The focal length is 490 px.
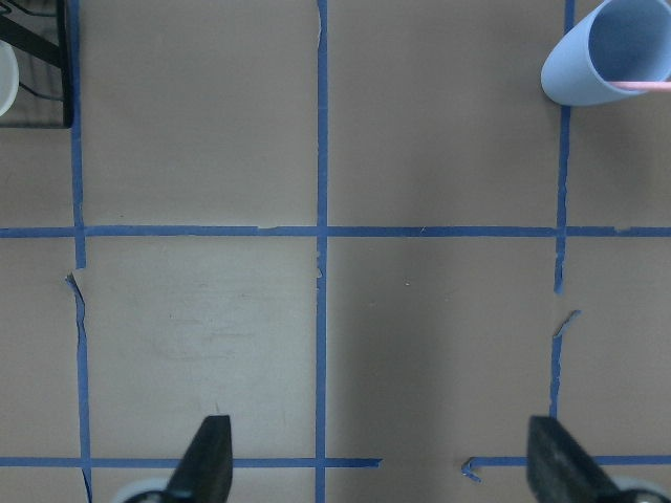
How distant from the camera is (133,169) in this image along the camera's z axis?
0.48m

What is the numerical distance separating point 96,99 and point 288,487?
1.431ft

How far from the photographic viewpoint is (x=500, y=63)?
473mm

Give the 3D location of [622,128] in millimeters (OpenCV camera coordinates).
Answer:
(274, -121, 483)

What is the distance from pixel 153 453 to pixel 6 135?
348mm

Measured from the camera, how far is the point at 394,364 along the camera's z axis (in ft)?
1.65

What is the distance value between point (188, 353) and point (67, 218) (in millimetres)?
178

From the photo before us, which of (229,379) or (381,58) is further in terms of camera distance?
(229,379)

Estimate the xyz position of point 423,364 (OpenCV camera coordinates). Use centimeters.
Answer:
(8.1, 11.6, 50.3)

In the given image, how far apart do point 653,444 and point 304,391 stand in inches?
14.68

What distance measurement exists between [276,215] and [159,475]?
0.30 m

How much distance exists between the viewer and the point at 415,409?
1.668 ft

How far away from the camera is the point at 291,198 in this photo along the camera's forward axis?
0.48 m

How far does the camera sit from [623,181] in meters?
0.49

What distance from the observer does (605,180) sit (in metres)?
0.49

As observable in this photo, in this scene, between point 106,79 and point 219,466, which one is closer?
point 219,466

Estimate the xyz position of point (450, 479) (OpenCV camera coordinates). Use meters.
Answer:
(0.112, 0.241, 0.517)

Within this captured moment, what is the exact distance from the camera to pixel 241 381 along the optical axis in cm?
50.2

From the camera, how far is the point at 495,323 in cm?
50.0

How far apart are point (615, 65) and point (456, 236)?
0.695ft

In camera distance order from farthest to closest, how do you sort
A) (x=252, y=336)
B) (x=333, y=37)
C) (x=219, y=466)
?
(x=252, y=336) > (x=333, y=37) > (x=219, y=466)

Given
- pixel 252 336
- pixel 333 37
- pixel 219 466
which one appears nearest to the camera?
pixel 219 466

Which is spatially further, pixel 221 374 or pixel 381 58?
pixel 221 374
